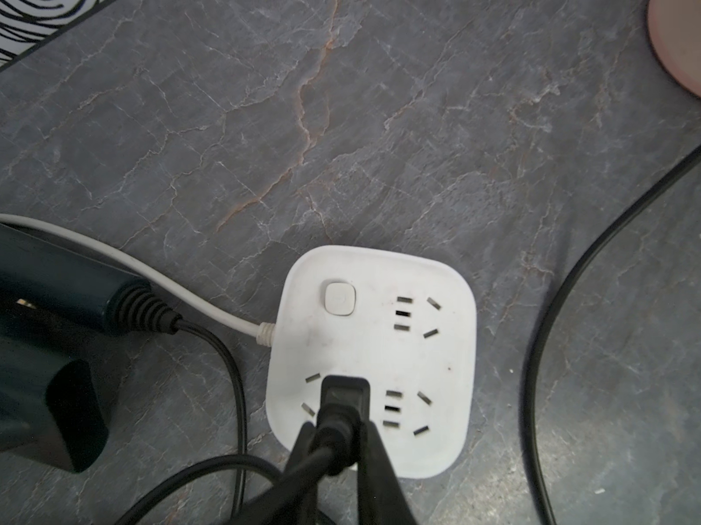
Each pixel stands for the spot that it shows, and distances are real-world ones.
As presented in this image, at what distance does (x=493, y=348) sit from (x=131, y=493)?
21.8cm

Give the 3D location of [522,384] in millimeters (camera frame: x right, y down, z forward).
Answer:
(97, 65, 170)

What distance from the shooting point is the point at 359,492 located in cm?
8.6

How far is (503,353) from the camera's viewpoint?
0.172 m

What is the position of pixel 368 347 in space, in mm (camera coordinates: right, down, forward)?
(8, 38, 142)

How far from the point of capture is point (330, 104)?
193mm

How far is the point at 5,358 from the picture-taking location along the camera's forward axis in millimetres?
119

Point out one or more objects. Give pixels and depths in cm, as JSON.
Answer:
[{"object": "white square power strip", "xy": [377, 345], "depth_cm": 14.2}, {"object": "dark teal-black folding hair dryer", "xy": [12, 318], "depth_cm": 14.2}, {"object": "black plug", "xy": [345, 393], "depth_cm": 10.3}]

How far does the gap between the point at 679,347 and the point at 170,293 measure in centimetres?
29.8

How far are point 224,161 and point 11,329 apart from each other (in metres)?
0.132

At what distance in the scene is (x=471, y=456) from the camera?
6.45 inches

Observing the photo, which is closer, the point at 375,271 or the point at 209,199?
the point at 375,271

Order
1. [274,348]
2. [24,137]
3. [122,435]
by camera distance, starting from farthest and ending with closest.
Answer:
[24,137] > [122,435] > [274,348]

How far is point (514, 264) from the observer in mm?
179

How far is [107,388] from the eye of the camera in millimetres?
166

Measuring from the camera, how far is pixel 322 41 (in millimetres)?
199

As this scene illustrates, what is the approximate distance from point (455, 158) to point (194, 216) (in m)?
0.168

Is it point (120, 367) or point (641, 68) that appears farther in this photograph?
point (641, 68)
